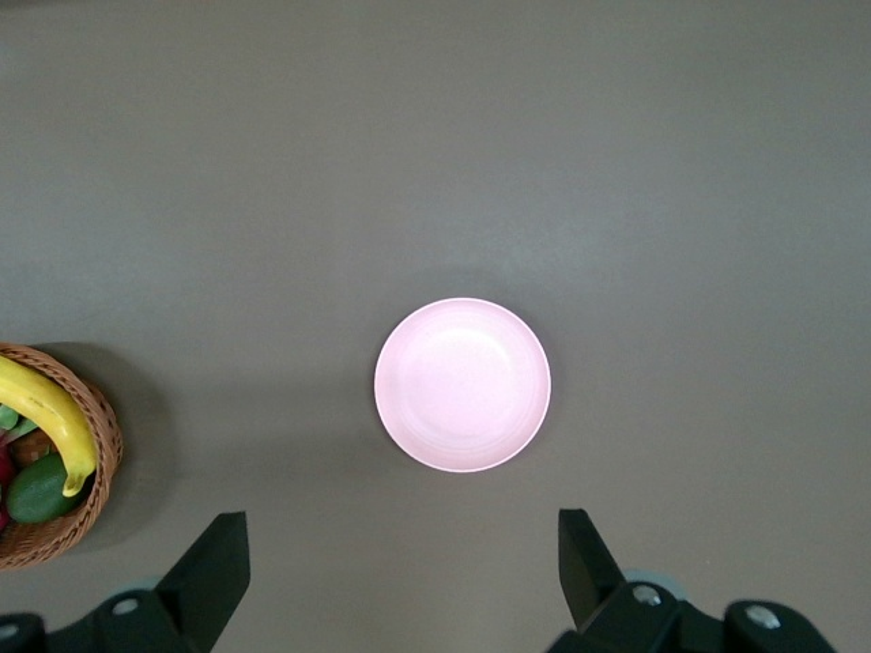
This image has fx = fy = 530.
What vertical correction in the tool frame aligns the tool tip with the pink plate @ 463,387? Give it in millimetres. Down: 57 mm
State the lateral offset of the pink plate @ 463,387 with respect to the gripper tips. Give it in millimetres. Right: 43 mm
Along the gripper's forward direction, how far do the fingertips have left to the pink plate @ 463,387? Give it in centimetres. 43 cm
